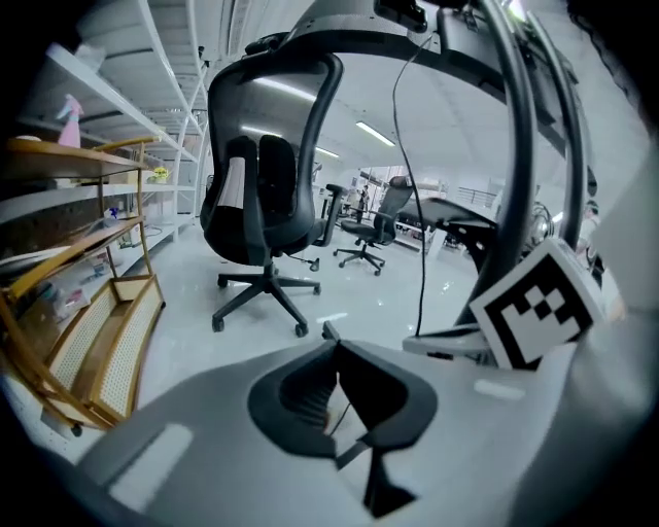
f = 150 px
Of the spot at (374, 274) and the spot at (278, 294), the one farther from the camera is the spot at (374, 274).
From where the picture was taken, the spot at (361, 271) is about 164.7 cm away.
The spot at (400, 309) is at a depth of 108.1 cm.
The spot at (256, 332) is at a depth of 62.6 cm.
Of the spot at (411, 140) and the spot at (274, 237), the camera is closer to the spot at (274, 237).
Measured in 3D, the distance from the spot at (361, 271) to the spot at (278, 294) is 109.2 cm.
